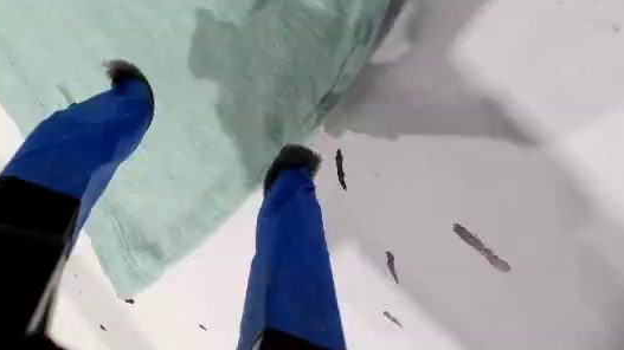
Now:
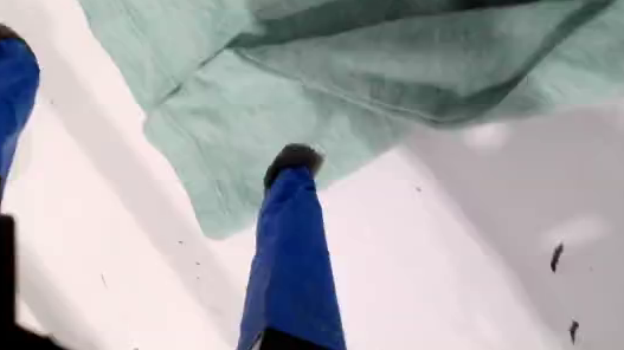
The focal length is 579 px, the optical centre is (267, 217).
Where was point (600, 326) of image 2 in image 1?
[478, 324]
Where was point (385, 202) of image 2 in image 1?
[241, 213]
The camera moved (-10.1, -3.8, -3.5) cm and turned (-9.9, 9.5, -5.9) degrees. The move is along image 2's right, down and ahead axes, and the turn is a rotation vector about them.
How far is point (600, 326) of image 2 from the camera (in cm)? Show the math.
Same point in image 1: (478, 324)
Lens distortion: small
Corrected for the turn = (478, 324) rotated by (9.9, -9.5, 5.9) degrees = (365, 235)
Shift in x = 365 - 600 = -235 px
Pixels from centre = 365 - 267 = 98 px
Depth = (focal length × move right - pixels from centre × move ahead) / shift = (579 × (-10.1) - 98 × (-3.5)) / (-235) = (-5847.9 - (-343)) / (-235) = -5504.9 / (-235) = 23.4 cm
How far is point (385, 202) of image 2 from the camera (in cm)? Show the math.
Same point in image 1: (241, 213)
Lens distortion: small
Corrected for the turn = (241, 213) rotated by (9.9, -9.5, 5.9) degrees = (148, 103)
Shift in x = 148 - 385 = -237 px
Pixels from centre = 148 - 267 = -119 px
Depth = (focal length × move right - pixels from centre × move ahead) / shift = (579 × (-10.1) - (-119) × (-3.5)) / (-237) = (-5847.9 - 416.5) / (-237) = -6264.4 / (-237) = 26.4 cm
